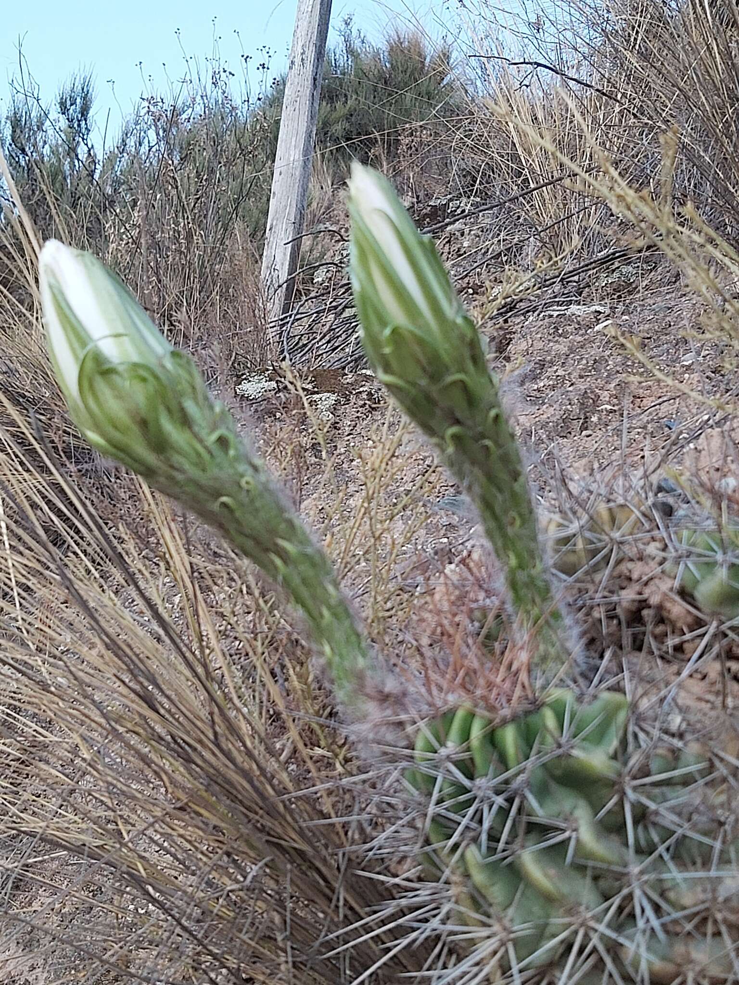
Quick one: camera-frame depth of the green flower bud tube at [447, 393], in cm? The green flower bud tube at [447, 393] sits about 37.7 centimetres away.
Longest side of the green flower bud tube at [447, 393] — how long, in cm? Looks like 16.0 centimetres.
